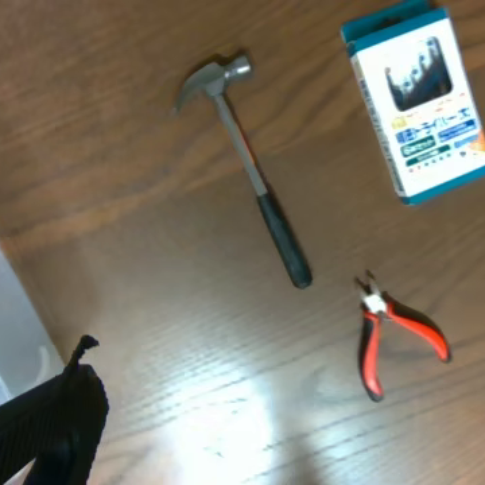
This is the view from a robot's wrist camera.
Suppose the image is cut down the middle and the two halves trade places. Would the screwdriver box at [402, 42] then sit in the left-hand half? yes
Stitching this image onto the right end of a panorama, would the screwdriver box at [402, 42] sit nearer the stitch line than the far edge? no
